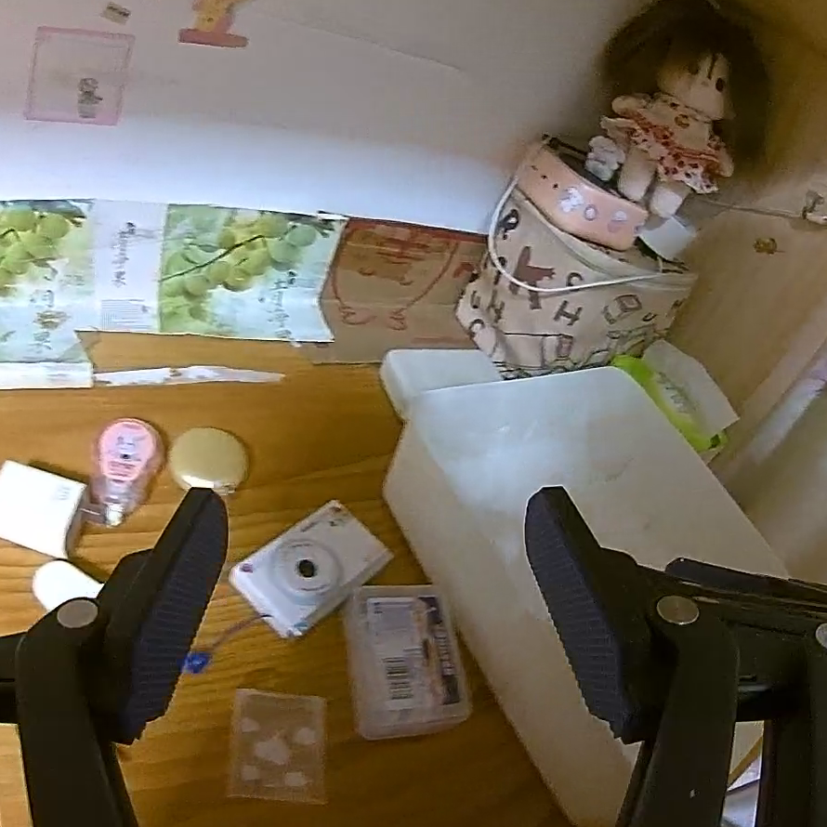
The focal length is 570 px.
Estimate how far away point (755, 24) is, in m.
0.411
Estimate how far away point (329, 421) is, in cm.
44.8
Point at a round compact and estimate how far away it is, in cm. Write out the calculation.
Location: (207, 457)
Edges: (169, 452), (246, 466)
Apparent size = sqrt((246 - 169)^2 + (466 - 452)^2) = 78 px
Real size: about 5.3 cm
Depth = focal length * real size / apparent size = 570 * 5.3 / 78 = 38.7 cm
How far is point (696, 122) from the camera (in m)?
0.431
